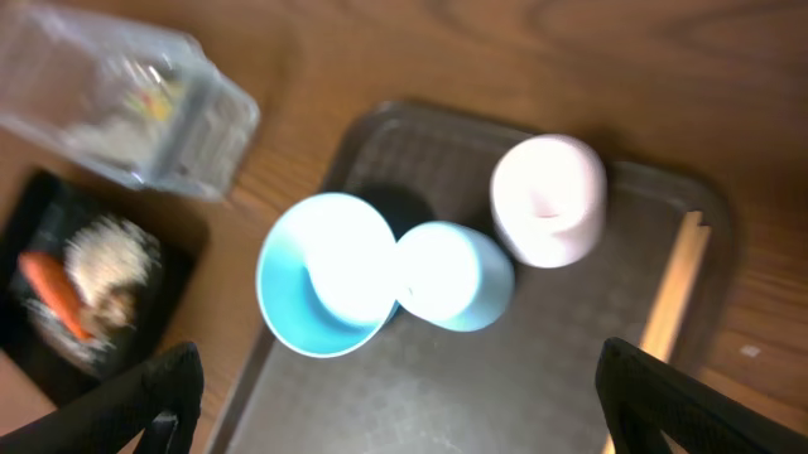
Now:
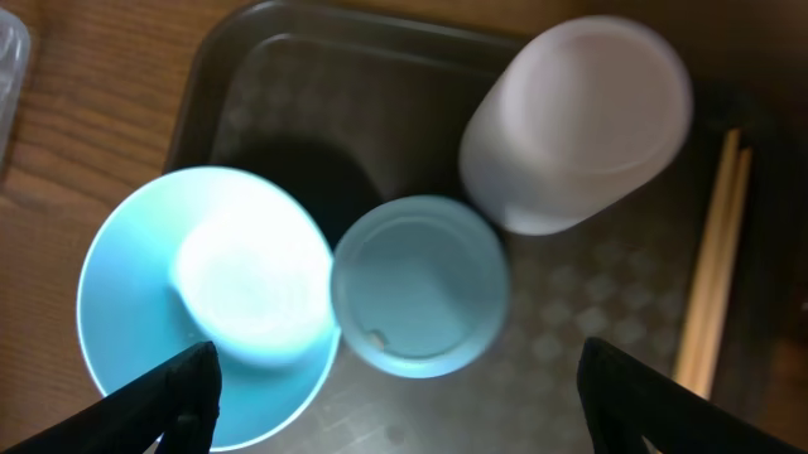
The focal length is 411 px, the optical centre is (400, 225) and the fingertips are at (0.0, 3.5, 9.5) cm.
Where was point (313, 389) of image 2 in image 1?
[373, 330]
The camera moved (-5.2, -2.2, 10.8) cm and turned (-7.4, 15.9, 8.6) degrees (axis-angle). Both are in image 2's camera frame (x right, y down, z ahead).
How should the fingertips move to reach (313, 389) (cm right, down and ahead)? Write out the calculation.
In image 1: (373, 330)
Lens distortion: small
Without the rotation = (373, 330) rotated by (7.4, -15.9, -8.6) degrees = (269, 291)
Disparity in y = 291 − 389 = -98 px
Pixels from centre = 291 − 225 = 66 px
Depth = (focal length × move down − pixels from centre × move ahead) / disparity = (411 × (-2.2) − 66 × 10.8) / (-98) = (-904.2 − 712.8) / (-98) = -1617 / (-98) = 16.5 cm
Right of the camera = (x − centre x) × depth / focal length = (313 − 400) × 16.5 / 411 = -3.5 cm
Down from the camera = (y − centre y) × depth / focal length = (389 − 225) × 16.5 / 411 = 6.6 cm
From the fingertips = (right, down, depth) − fingertips = (-3.5, 6.6, 16.5) − (0.0, 3.5, 9.5) = (-3.5, 3.1, 7.0) cm
Between the fingers? no
